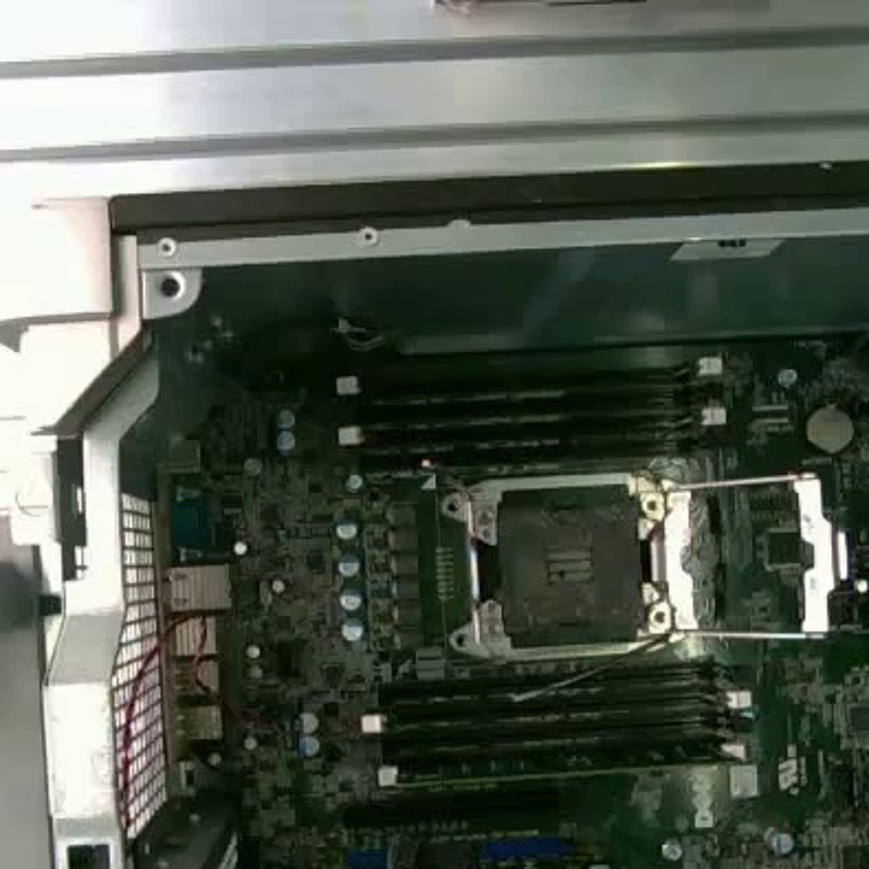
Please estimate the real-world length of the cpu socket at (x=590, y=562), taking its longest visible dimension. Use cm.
13.9 cm
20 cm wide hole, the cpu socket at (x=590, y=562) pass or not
yep
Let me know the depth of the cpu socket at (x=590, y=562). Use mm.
363 mm
